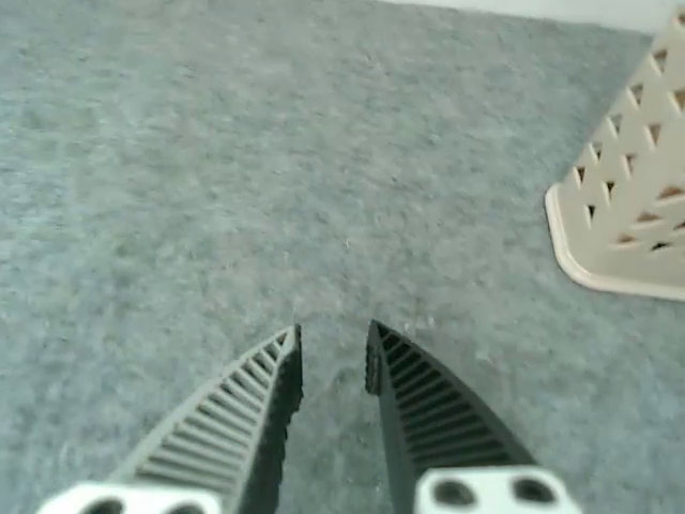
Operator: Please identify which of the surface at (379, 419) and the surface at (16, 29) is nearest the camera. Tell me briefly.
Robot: Closer: the surface at (379, 419)
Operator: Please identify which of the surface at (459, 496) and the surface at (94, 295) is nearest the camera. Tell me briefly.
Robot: Closer: the surface at (459, 496)
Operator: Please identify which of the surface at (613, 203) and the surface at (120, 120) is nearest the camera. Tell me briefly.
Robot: Closer: the surface at (613, 203)
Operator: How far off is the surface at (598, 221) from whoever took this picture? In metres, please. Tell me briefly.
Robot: That's 0.233 m.
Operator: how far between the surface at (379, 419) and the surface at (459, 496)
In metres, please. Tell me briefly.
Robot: Straight line: 0.112 m.
